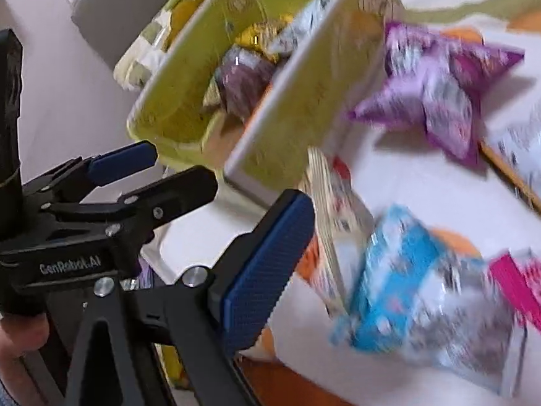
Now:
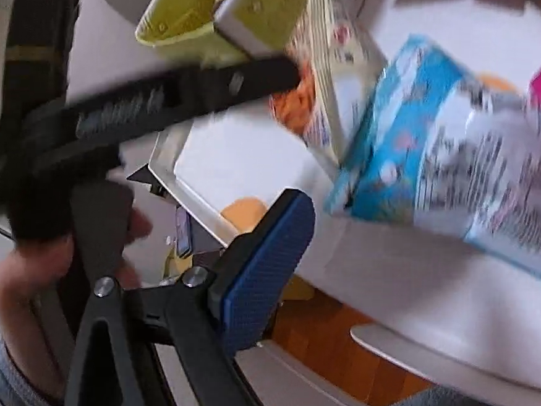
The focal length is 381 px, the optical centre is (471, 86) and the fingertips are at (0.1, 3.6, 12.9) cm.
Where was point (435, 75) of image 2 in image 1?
[416, 251]
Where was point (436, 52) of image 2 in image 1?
[417, 226]
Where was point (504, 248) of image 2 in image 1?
[465, 372]
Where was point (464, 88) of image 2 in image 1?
[439, 269]
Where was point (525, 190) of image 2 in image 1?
[481, 340]
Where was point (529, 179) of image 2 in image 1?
[485, 333]
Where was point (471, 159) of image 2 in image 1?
[444, 322]
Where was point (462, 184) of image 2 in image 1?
[438, 336]
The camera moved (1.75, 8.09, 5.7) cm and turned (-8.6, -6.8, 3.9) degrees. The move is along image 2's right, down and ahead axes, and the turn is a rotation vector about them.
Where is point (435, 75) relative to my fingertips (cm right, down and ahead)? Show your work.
Match in image 1: (416, 251)
Lens distortion: too large to triangulate
Estimated depth ≈ 19.0 cm
Right of the camera = (x - centre x) × depth / focal length = (435 - 471) × 19.0 / 381 = -1.8 cm
Down from the camera = (y - centre y) × depth / focal length = (75 - 86) × 19.0 / 381 = -0.5 cm
From the fingertips = (right, down, depth) - fingertips = (-1.8, -0.5, 19.0) - (0.1, 3.6, 12.9) = (-1.9, -4.1, 6.1) cm
Is that point where the fingertips would close? no
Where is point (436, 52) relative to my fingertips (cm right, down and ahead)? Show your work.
Match in image 1: (417, 226)
Lens distortion: too large to triangulate
Estimated depth ≈ 20.8 cm
Right of the camera = (x - centre x) × depth / focal length = (436 - 471) × 20.8 / 381 = -1.9 cm
Down from the camera = (y - centre y) × depth / focal length = (52 - 86) × 20.8 / 381 = -1.9 cm
From the fingertips = (right, down, depth) - fingertips = (-1.9, -1.9, 20.8) - (0.1, 3.6, 12.9) = (-2.0, -5.5, 7.9) cm
Is that point where the fingertips would close? no
